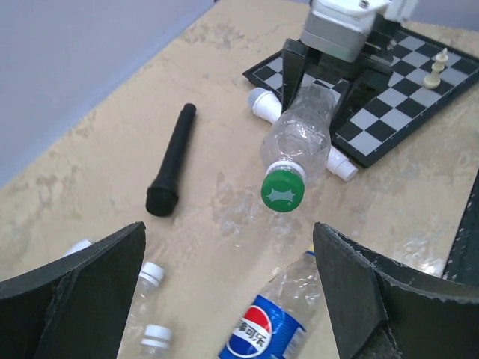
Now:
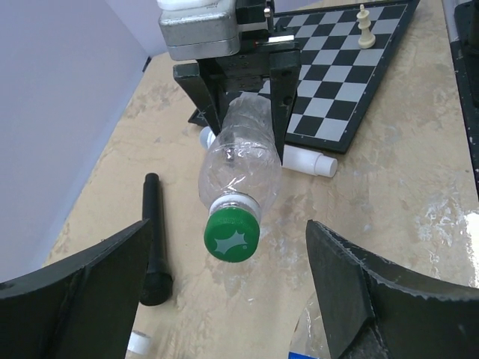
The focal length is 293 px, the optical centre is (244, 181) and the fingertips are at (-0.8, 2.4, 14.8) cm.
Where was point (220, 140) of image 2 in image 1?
[295, 116]
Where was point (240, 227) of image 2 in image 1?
[295, 189]
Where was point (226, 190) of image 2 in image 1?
[289, 156]
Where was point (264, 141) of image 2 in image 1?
[325, 132]
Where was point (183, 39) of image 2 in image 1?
[322, 32]
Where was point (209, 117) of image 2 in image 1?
[286, 90]
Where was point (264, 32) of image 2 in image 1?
[370, 48]
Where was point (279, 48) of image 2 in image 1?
[377, 68]
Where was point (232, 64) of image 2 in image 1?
[331, 60]
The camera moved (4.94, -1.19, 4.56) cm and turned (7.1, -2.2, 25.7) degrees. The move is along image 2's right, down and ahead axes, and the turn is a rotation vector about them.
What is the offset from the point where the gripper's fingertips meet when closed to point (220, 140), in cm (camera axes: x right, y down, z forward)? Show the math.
Same point in image 1: (295, 116)
Lens distortion: small
With the camera's turn undone = (295, 116) rotated by (-7.1, 2.2, -25.7) degrees = (280, 134)
Parallax in x = 280 - 220 = 60 px
Pixels from centre = 280 - 244 = 36 px
Depth = (focal length * move right - pixels from centre * move ahead) / parallax = (293 * 4.94 - 36 * 4.56) / 60 = (1447.42 - 164.16) / 60 = 1283.26 / 60 = 21.4 cm
Right of the camera = (x - centre x) * depth / focal length = (220 - 244) * 21.4 / 293 = -1.8 cm
Down from the camera = (y - centre y) * depth / focal length = (140 - 181) * 21.4 / 293 = -3.0 cm
Offset = (right, down, depth) - fingertips = (-1.8, -3.0, 21.4) - (-0.8, 2.4, 14.8) = (-1.0, -5.4, 6.6) cm
Is that point where the fingertips would close? no
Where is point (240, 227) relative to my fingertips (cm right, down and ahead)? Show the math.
Same point in image 1: (295, 189)
Lens distortion: small
With the camera's turn undone = (295, 189) rotated by (-7.1, 2.2, -25.7) degrees = (313, 199)
Parallax in x = 313 - 240 = 73 px
Pixels from centre = 313 - 244 = 69 px
Depth = (focal length * move right - pixels from centre * move ahead) / parallax = (293 * 4.94 - 69 * 4.56) / 73 = (1447.42 - 314.64) / 73 = 1132.78 / 73 = 15.5 cm
Right of the camera = (x - centre x) * depth / focal length = (240 - 244) * 15.5 / 293 = -0.2 cm
Down from the camera = (y - centre y) * depth / focal length = (227 - 181) * 15.5 / 293 = 2.4 cm
Offset = (right, down, depth) - fingertips = (-0.2, 2.4, 15.5) - (-0.8, 2.4, 14.8) = (0.6, 0.0, 0.7) cm
Is that point where the fingertips would close? maybe
